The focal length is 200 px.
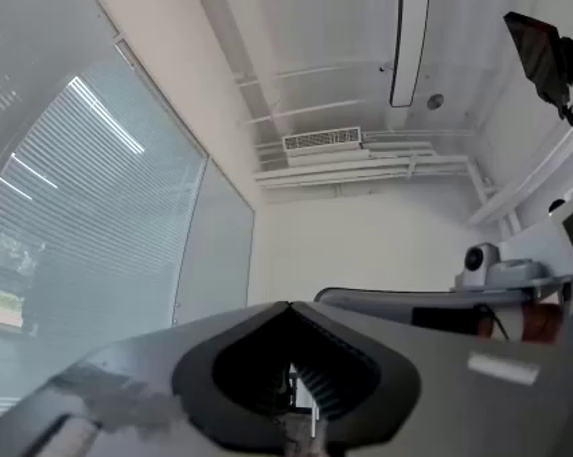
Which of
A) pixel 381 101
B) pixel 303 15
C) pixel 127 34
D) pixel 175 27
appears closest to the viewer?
pixel 127 34

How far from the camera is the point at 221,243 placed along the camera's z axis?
1.828 m

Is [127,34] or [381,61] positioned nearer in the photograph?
[127,34]

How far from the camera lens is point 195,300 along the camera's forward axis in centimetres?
142.6

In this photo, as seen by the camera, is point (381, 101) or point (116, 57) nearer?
point (116, 57)

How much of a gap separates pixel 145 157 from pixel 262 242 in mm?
1852

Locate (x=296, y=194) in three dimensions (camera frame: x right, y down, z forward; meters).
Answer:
(0.152, -0.509, 2.985)

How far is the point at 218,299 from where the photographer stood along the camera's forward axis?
5.684 ft

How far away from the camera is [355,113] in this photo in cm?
235.4

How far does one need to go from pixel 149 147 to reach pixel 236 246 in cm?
132.6

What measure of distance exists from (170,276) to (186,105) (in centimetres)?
123.4

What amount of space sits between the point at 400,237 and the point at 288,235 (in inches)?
58.34

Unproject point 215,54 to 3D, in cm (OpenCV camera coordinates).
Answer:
(-74.0, -176.7, 154.4)

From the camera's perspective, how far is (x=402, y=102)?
1.521m

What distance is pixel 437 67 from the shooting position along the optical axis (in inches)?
61.84

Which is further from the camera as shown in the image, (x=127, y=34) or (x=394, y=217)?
(x=394, y=217)

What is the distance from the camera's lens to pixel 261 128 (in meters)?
2.629

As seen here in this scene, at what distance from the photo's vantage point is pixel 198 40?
1.241 m

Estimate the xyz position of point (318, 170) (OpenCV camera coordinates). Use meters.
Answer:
(0.404, -0.734, 2.464)

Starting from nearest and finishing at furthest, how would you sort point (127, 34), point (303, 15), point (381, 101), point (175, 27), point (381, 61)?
point (127, 34) → point (175, 27) → point (303, 15) → point (381, 61) → point (381, 101)

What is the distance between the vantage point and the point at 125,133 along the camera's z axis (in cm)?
81.7

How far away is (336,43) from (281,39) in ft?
1.942

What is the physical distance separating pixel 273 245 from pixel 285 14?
2666 mm
